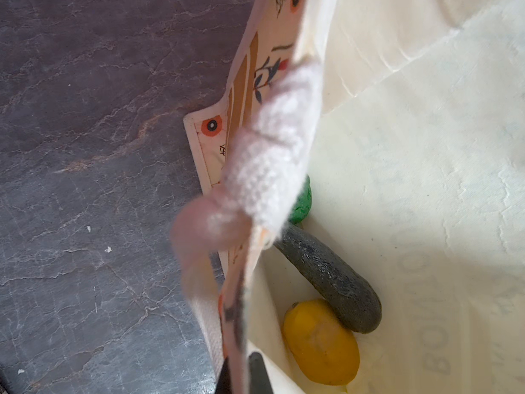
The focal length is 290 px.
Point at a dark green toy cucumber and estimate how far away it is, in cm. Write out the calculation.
Location: (340, 285)
Opposite edges: (316, 290), (347, 263)
Size in pixels = √((347 - 316)² + (290 - 263)²) = 41 px
Real size ≈ 3.8 cm
Distance = focal length · real size / size in pixels = 290 · 3.8 / 41 = 26.9 cm
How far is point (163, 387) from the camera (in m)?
0.302
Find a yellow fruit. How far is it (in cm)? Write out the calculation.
Location: (320, 342)
Opposite edges: (295, 358), (347, 329)
Size in pixels = √((347 - 295)² + (358 - 329)²) = 60 px
Real size ≈ 5.7 cm
Distance = focal length · real size / size in pixels = 290 · 5.7 / 60 = 27.6 cm
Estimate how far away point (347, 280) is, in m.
0.272
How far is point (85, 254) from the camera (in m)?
0.304
